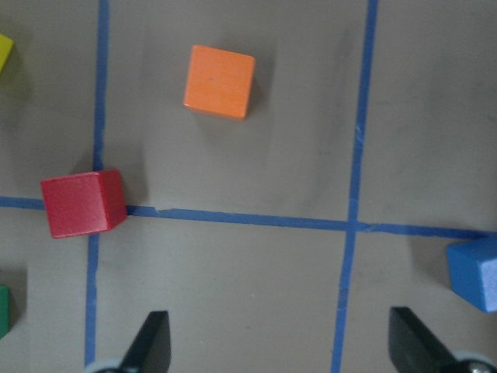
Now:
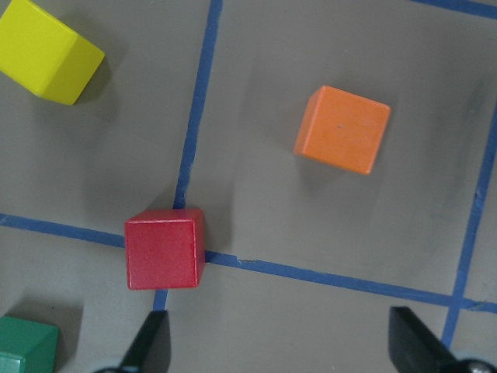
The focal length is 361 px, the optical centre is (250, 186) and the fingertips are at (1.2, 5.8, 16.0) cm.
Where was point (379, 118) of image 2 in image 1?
[245, 68]
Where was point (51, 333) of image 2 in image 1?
[2, 292]
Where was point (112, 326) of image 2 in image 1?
[55, 281]
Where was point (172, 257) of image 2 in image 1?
[85, 207]
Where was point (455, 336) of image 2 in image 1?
[355, 255]
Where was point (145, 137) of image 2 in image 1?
[59, 111]
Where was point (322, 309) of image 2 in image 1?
[236, 245]
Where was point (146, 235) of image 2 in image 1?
[61, 191]
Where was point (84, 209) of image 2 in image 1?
[15, 181]
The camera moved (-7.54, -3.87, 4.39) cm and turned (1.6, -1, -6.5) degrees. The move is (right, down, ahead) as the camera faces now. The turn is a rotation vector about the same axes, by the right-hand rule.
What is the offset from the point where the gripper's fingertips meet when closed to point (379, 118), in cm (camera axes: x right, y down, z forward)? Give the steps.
Match in image 1: (245, 68)
Lens distortion: small
With the camera's turn undone = (245, 68) rotated by (-1.6, 1, 6.5) degrees = (264, 80)
Parallax in x = 264 - 379 = -115 px
Pixels from centre = 264 - 250 = 14 px
Depth = (focal length * move right - pixels from centre * move ahead) / parallax = (361 * (-7.54) - 14 * 4.39) / (-115) = (-2721.94 - 61.46) / (-115) = -2783.4 / (-115) = 24.2 cm
Right of the camera = (x - centre x) * depth / focal length = (379 - 250) * 24.2 / 361 = 8.6 cm
Down from the camera = (y - centre y) * depth / focal length = (118 - 186) * 24.2 / 361 = -4.6 cm
From the fingertips = (right, down, depth) - fingertips = (8.6, -4.6, 24.2) - (1.2, 5.8, 16.0) = (7.4, -10.4, 8.2) cm
Would the fingertips close on that exact spot? no
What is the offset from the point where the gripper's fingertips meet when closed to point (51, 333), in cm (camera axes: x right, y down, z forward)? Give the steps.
Match in image 1: (2, 292)
Lens distortion: small
With the camera's turn undone = (2, 292) rotated by (-1.6, 1, 6.5) degrees = (-2, 273)
Parallax in y = 273 - 333 = -60 px
Pixels from centre = 273 - 186 = 87 px
Depth = (focal length * move down - pixels from centre * move ahead) / parallax = (361 * (-3.87) - 87 * 4.39) / (-60) = (-1397.07 - 381.93) / (-60) = -1779 / (-60) = 29.6 cm
Right of the camera = (x - centre x) * depth / focal length = (51 - 250) * 29.6 / 361 = -16.3 cm
Down from the camera = (y - centre y) * depth / focal length = (333 - 186) * 29.6 / 361 = 12.1 cm
From the fingertips = (right, down, depth) - fingertips = (-16.3, 12.1, 29.6) - (1.2, 5.8, 16.0) = (-17.5, 6.3, 13.6) cm
Would the fingertips close on that exact spot? no
